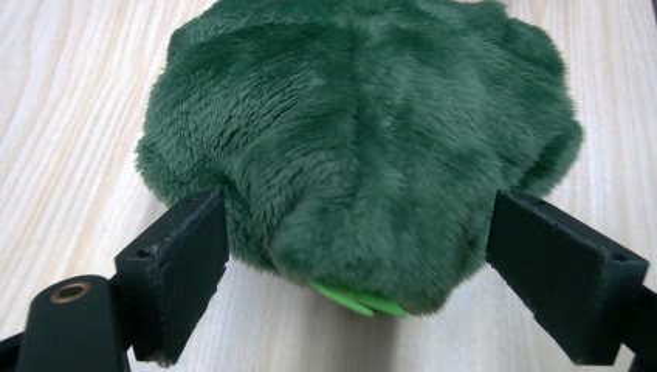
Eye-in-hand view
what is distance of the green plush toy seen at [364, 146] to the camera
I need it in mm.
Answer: 108 millimeters.
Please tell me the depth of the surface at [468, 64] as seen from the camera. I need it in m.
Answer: 0.122 meters.
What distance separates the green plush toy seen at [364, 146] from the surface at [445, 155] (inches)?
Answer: 1.1 inches.
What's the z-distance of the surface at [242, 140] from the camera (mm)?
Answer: 115 millimeters.
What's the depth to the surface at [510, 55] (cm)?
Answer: 12.5 centimeters.
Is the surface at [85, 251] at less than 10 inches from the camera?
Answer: Yep.
